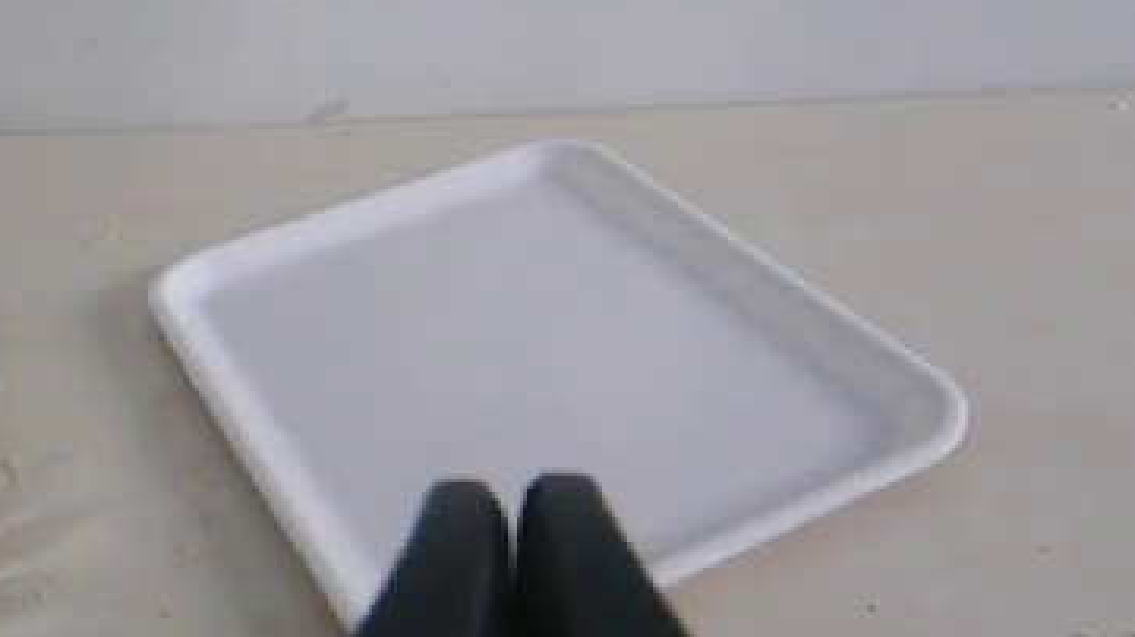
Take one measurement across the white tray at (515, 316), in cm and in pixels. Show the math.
Actual span ≈ 19.7 cm
Opposite edges: (252, 476), (815, 292)
Span in the image = sqrt((815 - 252)^2 + (476 - 292)^2) = 592 px
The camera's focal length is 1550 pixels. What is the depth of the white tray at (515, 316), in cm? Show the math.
Depth = focal length * actual span / span in the image = 1550 * 19.7 / 592 = 51.6 cm
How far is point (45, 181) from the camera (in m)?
0.70
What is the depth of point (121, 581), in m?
0.45
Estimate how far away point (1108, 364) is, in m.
0.49
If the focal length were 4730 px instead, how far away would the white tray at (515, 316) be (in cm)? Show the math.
Depth = focal length * actual span / span in the image = 4730 * 19.7 / 592 = 157.4 cm
